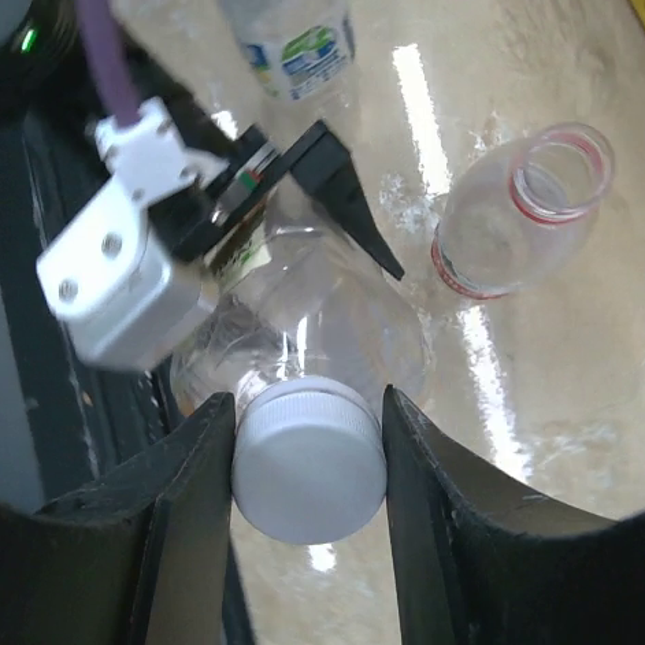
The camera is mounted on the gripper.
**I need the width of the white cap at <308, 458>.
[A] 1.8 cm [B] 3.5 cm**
B

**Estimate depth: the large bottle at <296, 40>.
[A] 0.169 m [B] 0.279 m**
B

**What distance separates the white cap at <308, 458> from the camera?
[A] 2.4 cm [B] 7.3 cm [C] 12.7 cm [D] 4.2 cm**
C

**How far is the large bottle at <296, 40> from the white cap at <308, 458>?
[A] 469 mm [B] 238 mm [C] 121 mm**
B

